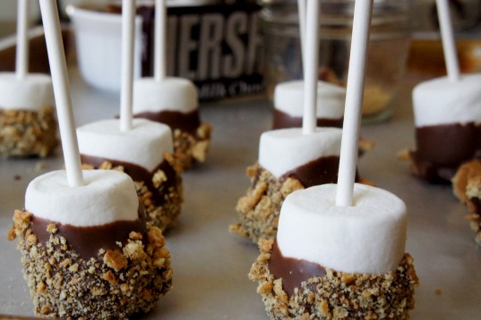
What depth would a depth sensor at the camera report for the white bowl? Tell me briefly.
The white bowl sits about 54.1 centimeters away.
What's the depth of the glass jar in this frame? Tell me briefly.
The camera is 49.5 centimeters from the glass jar.
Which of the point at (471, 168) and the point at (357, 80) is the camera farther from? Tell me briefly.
The point at (471, 168) is farther.
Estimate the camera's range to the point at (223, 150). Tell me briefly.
The point at (223, 150) sits about 46.3 centimeters away.
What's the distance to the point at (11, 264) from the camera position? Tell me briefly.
The point at (11, 264) sits about 34.1 centimeters away.
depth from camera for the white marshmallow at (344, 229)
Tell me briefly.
27.2 centimeters.
